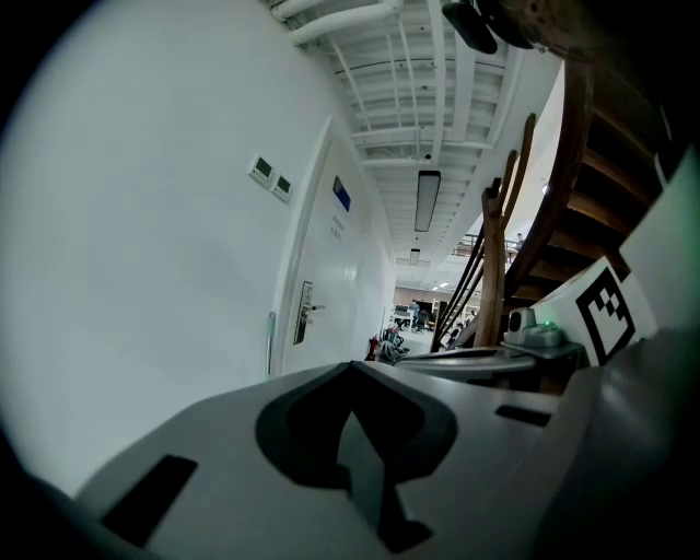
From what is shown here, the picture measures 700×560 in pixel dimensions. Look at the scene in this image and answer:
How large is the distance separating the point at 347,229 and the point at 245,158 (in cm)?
87.8

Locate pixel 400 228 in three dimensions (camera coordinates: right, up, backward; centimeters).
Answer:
(98.0, 102.5, -305.2)

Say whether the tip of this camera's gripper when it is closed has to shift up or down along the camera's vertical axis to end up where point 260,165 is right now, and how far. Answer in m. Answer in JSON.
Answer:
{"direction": "up", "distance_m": 0.447}

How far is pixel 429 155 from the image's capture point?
126.1cm

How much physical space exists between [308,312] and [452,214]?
99.41 inches

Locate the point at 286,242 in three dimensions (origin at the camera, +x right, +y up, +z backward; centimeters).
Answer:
(-26.9, 16.1, -65.4)

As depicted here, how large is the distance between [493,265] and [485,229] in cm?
37.2

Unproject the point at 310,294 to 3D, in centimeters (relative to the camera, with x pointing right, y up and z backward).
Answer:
(-21.8, -7.7, -87.3)

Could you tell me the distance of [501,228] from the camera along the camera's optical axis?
1145 mm

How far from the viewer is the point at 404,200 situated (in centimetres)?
216.7

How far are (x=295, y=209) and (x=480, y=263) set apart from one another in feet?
6.65

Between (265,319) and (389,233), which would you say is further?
(389,233)

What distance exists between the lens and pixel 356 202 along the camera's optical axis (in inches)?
51.40

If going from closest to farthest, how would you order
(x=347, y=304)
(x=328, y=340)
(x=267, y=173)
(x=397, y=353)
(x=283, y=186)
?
(x=267, y=173)
(x=283, y=186)
(x=328, y=340)
(x=347, y=304)
(x=397, y=353)

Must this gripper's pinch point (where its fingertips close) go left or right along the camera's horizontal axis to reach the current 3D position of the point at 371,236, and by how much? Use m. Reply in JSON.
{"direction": "right", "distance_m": 0.245}

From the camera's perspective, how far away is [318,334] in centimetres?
102.4

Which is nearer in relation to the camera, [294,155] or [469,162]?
[294,155]

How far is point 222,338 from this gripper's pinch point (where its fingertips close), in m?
0.53

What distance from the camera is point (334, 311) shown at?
3.931 ft

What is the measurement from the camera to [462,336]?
1.90 meters

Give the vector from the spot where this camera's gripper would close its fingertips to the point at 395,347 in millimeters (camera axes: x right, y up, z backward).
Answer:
(874, -1259, -2939)

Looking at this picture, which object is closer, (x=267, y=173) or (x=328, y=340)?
(x=267, y=173)

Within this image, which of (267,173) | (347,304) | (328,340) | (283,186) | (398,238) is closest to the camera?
(267,173)

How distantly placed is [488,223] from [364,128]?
139.8cm

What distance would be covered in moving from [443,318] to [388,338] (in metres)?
1.49

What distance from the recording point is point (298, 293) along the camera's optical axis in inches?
30.77

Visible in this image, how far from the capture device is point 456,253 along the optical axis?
15.020 ft
